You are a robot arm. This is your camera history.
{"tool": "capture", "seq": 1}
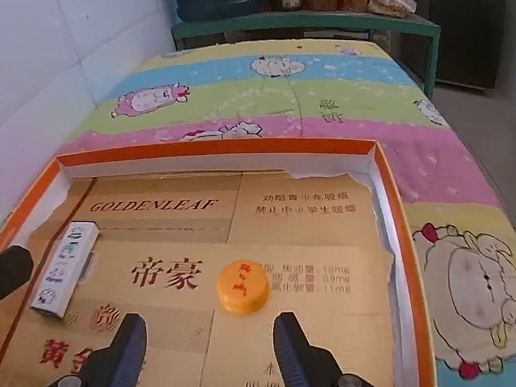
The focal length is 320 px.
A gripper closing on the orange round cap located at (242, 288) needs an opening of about 3.1 cm.
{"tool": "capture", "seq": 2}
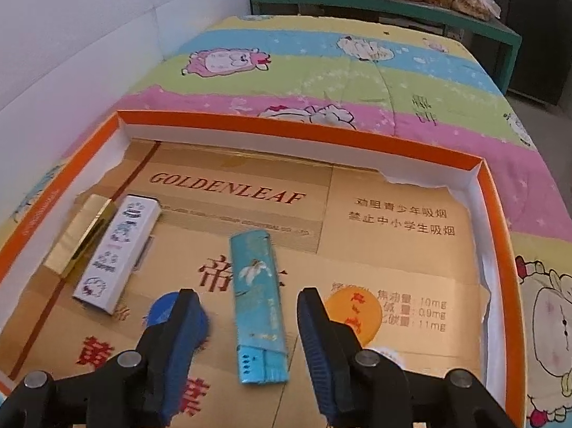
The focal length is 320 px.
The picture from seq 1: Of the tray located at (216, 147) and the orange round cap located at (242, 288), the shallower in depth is the orange round cap.
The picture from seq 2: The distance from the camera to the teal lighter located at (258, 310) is 15.0 cm.
